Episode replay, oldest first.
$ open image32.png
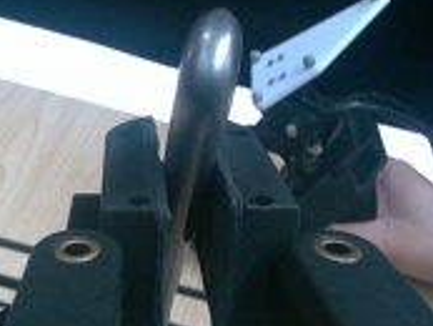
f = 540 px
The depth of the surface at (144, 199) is 0.081 m.
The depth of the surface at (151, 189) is 0.083 m.
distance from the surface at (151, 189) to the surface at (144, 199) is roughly 0.003 m
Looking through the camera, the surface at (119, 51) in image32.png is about 1.353 m away.
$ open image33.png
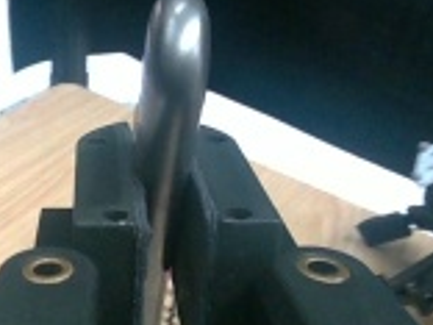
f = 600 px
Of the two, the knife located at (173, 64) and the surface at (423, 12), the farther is the surface at (423, 12).
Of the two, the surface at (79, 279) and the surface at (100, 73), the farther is the surface at (100, 73).
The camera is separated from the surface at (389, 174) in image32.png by 0.363 m.
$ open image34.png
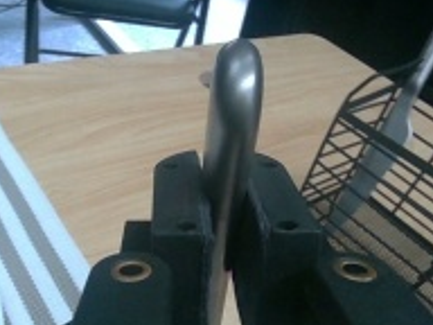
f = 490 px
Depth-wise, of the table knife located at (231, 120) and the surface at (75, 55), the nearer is the table knife located at (231, 120).
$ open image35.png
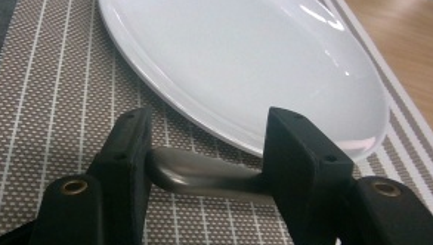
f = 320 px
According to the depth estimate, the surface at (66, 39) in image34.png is 1.759 m from the camera.
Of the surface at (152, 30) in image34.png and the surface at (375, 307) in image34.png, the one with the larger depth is the surface at (152, 30) in image34.png.
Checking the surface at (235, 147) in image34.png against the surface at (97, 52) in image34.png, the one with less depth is the surface at (235, 147) in image34.png.
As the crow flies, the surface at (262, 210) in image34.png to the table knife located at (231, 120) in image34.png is 0.016 m.
